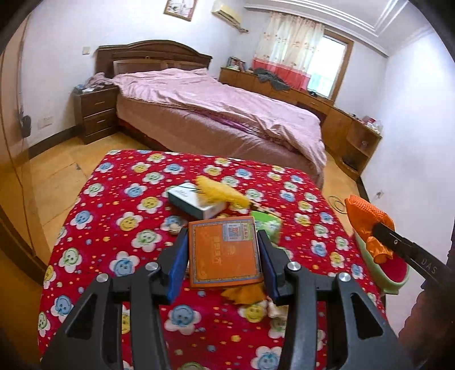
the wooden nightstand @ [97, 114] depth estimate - 122.1 cm
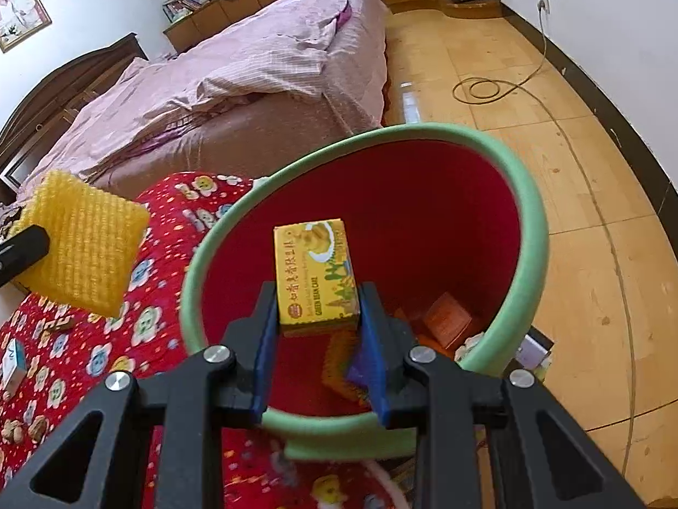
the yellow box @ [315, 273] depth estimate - 11.3 cm
